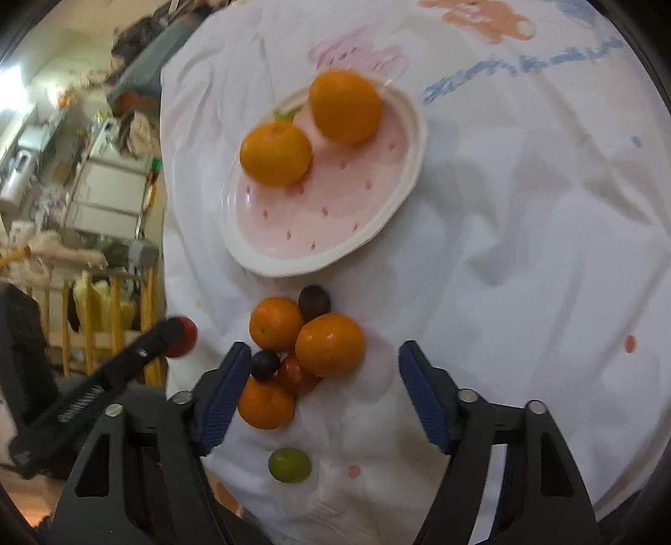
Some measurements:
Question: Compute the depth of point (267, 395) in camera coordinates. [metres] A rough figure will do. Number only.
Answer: 0.17

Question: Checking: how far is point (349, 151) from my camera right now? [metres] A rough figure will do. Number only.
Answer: 0.20

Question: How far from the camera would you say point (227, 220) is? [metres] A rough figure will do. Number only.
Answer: 0.23

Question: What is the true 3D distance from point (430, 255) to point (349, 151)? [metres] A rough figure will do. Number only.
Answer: 0.11

